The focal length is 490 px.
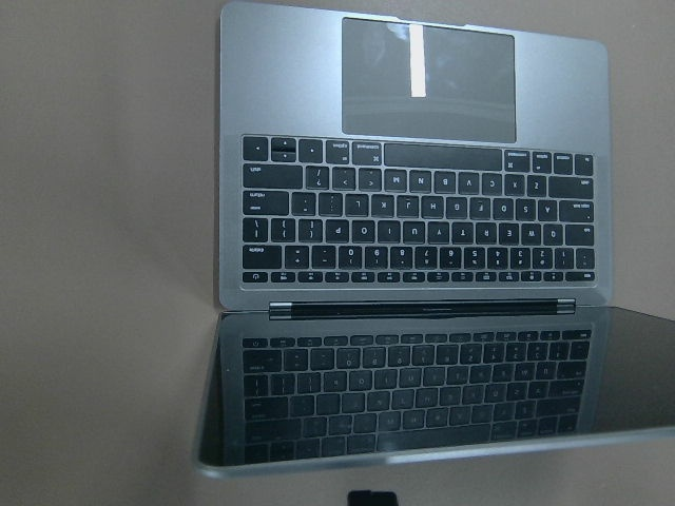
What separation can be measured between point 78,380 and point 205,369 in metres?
0.080

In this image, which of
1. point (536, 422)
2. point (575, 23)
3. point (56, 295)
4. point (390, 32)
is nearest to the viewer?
point (536, 422)

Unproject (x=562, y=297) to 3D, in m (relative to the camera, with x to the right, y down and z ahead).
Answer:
(0.175, 0.033, 0.382)

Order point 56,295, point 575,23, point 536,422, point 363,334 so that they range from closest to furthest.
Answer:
1. point 536,422
2. point 363,334
3. point 56,295
4. point 575,23

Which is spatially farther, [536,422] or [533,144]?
[533,144]

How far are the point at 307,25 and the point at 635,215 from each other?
1.000 ft

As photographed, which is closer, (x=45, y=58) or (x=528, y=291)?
(x=45, y=58)

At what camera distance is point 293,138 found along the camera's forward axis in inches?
13.49

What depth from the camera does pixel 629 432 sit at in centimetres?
15.9

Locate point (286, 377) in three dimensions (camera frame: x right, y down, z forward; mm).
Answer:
(-22, 53, 214)

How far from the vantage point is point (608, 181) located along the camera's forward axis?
1.290ft

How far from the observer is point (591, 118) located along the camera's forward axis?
0.391m

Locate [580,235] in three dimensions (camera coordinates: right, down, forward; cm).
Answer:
(19.1, -1.6, 38.6)

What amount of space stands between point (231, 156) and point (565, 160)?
0.257m

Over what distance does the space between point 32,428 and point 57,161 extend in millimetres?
173

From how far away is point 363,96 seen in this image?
0.354 m

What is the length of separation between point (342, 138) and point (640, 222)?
0.262m

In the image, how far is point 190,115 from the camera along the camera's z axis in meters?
0.338

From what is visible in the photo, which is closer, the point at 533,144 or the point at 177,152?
the point at 177,152

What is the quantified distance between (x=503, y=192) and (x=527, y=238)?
0.133ft

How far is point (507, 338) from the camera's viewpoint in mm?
282

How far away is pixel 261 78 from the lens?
340mm

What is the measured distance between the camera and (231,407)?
179 mm
